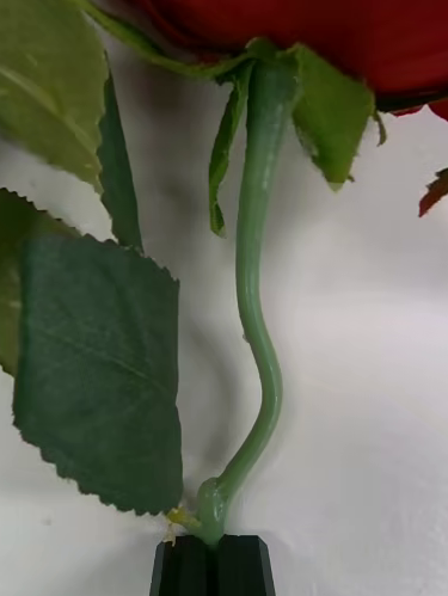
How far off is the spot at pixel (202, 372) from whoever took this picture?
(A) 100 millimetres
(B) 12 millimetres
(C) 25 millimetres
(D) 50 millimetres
(A)
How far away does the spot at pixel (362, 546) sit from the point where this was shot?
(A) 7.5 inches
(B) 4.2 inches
(B)
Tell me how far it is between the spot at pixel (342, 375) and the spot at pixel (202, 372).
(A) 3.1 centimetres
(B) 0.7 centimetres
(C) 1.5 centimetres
(A)
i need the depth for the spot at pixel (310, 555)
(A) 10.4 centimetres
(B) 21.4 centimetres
(A)
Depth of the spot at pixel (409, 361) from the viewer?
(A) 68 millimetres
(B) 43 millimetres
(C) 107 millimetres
(C)
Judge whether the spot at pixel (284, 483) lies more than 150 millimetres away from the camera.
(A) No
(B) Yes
(A)
